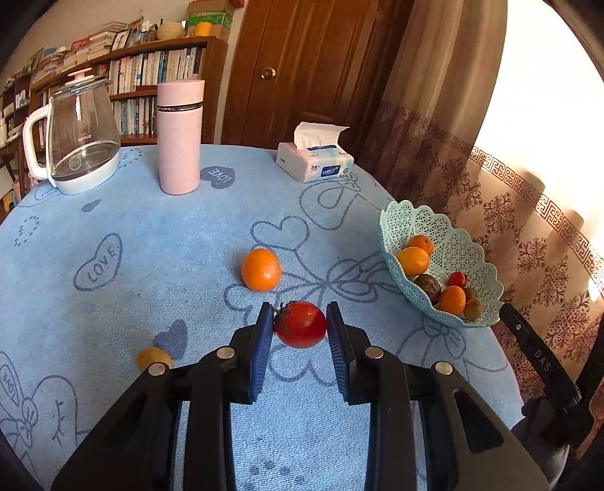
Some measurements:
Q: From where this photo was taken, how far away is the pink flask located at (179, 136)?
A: 24.5cm
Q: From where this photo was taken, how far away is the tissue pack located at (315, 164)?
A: 38.6cm
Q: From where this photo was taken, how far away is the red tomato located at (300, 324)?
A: 11.3cm
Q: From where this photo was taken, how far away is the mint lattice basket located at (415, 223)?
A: 33.3cm
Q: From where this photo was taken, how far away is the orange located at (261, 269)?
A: 20.4cm
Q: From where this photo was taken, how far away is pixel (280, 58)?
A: 89.5cm
